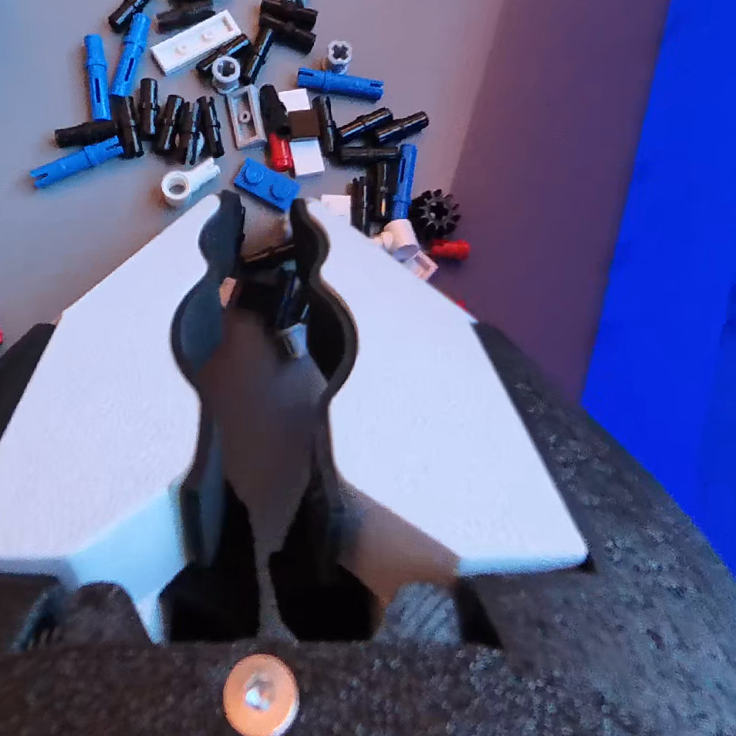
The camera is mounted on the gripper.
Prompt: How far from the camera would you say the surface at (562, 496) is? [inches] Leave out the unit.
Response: 3.0

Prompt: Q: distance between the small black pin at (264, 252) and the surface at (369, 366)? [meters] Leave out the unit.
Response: 0.076

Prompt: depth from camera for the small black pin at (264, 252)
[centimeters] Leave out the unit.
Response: 15.3

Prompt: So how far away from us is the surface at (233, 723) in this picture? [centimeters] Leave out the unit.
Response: 5.3

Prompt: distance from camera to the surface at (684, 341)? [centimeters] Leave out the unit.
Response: 14.0

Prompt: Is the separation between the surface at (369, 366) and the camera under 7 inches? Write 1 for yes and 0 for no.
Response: 1

